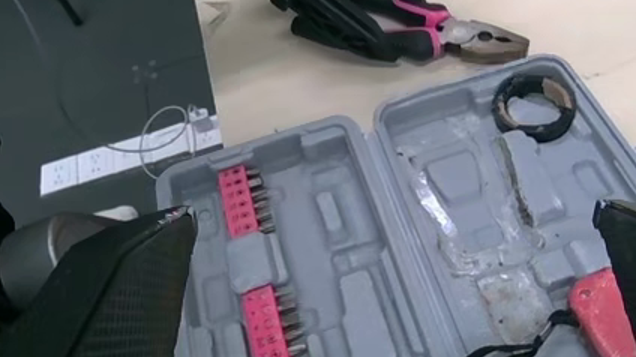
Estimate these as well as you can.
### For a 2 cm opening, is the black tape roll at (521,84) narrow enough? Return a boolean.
false

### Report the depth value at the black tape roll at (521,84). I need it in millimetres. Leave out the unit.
343

